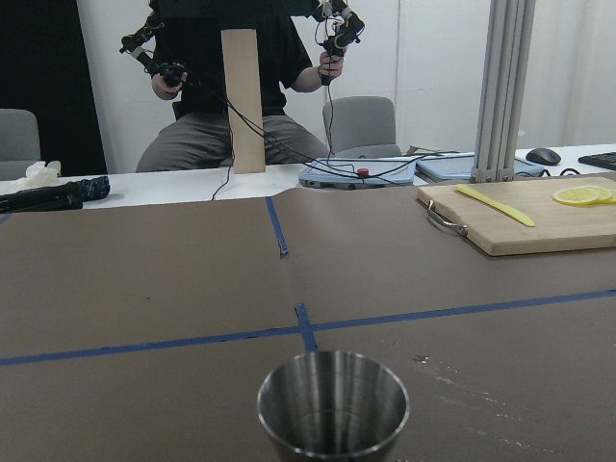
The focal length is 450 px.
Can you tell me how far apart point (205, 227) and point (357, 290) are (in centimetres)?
27.0

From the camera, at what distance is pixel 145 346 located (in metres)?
0.368

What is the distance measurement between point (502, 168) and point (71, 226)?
69.1 centimetres

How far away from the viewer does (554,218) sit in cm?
57.5

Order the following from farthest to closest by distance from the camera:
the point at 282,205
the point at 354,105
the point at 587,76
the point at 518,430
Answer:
the point at 587,76
the point at 354,105
the point at 282,205
the point at 518,430

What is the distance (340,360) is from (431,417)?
16.1cm

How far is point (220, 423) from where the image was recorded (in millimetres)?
288

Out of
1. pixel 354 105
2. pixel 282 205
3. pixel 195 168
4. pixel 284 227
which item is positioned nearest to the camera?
pixel 284 227

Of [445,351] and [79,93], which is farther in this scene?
[79,93]

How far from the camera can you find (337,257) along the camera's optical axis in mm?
521

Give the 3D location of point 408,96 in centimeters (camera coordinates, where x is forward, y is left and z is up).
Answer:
(268.7, -60.0, 82.1)

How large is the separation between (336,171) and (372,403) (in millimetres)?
1069

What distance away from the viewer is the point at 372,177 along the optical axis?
3.691 feet

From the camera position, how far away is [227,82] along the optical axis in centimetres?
124.7

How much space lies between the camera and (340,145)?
2222mm

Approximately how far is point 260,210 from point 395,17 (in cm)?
223.3

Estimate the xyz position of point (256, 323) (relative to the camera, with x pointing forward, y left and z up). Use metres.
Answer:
(0.396, 0.046, -0.080)

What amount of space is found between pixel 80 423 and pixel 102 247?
1.040 feet

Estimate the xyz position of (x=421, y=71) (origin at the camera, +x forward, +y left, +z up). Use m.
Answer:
(2.646, -0.665, 0.957)

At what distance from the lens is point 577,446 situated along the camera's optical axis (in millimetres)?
264

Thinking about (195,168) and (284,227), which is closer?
(284,227)

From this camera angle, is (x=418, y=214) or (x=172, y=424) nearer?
(x=172, y=424)

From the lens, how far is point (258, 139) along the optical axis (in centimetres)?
131.0
